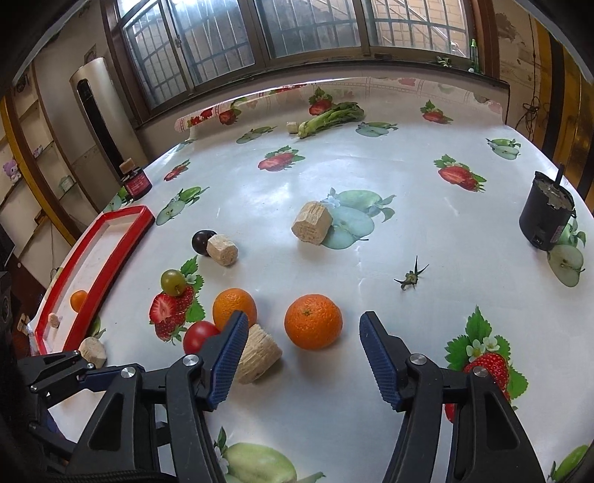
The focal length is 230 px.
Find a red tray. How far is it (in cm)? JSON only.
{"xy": [145, 219], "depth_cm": 28.3}
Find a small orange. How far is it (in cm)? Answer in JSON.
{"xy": [312, 319], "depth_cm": 13.0}
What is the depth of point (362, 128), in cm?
36.7
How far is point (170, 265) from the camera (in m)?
0.228
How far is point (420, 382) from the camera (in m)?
0.064
